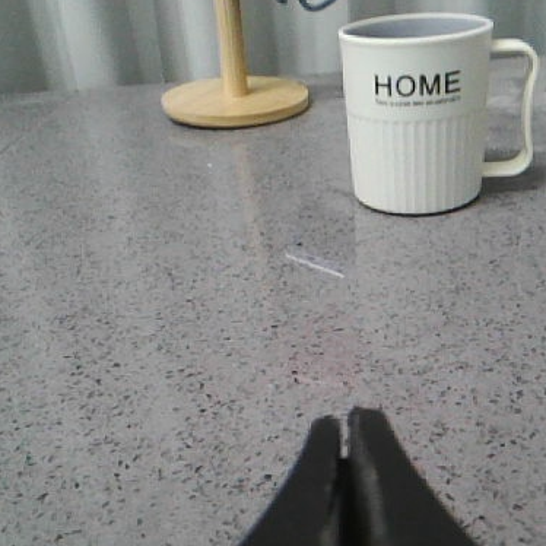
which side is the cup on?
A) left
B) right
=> B)
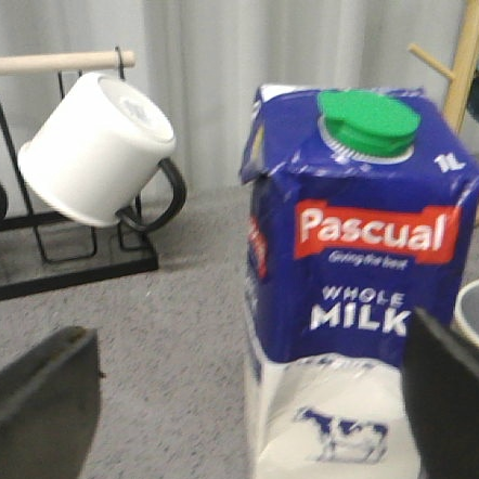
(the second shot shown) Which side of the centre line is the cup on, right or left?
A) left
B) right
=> A)
